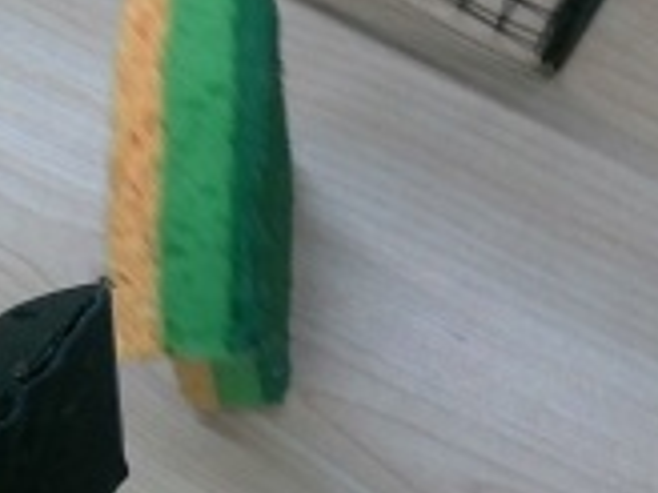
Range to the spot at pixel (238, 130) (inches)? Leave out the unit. 5.8
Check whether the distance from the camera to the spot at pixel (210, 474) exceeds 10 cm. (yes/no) Yes.
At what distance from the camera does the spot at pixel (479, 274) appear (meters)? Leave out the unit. 0.239
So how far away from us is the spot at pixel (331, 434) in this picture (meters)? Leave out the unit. 0.228
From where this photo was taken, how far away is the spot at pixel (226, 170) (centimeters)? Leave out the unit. 14.5
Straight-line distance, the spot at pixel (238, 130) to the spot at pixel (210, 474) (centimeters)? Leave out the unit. 11.3
